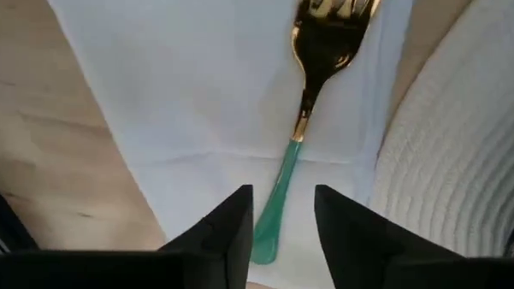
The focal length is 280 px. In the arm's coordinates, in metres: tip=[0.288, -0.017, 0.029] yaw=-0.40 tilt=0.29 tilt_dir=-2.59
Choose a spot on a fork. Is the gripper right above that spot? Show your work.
Fork: at (304, 120)
Where the gripper would land: (283, 148)
Gap right in the picture ~ 0.008 m
Gap up in the picture ~ 0.017 m
Picture right, in the arm's axes = (cos(yaw), sin(yaw)) = (cos(-0.40), sin(-0.40)) = (0.921, -0.389)
Picture up, in the arm's axes = (-sin(yaw), cos(yaw)) = (0.389, 0.921)
Move = gap right * picture right + gap up * picture up = 0.008 * (0.921, -0.389) + 0.017 * (0.389, 0.921) = (0.014, 0.013) m
Goal = tip + move = (0.288, -0.017) + (0.014, 0.013) = (0.302, -0.004) m
Length of the move = sqrt(0.014**2 + 0.013**2) = 0.019 m
Lined up (within 0.02 m)? 0.019 < 0.02, so yes
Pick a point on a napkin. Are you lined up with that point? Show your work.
Napkin: at (188, 93)
Where the gripper would land: (283, 148)
Gap right in the picture ~ -0.048 m
Gap up in the picture ~ 0.023 m
Picture right, in the arm's axes = (cos(yaw), sin(yaw)) = (cos(-0.40), sin(-0.40)) = (0.921, -0.389)
Picture up, in the arm's axes = (-sin(yaw), cos(yaw)) = (0.389, 0.921)
Move = gap right * picture right + gap up * picture up = -0.048 * (0.921, -0.389) + 0.023 * (0.389, 0.921) = (-0.035, 0.040) m
Goal = tip + move = (0.288, -0.017) + (-0.035, 0.040) = (0.253, 0.023) m
Length of the move = sqrt((-0.035)**2 + 0.040**2) = 0.053 m
Lined up (within 0.02 m)? 0.053 >= 0.02, so no
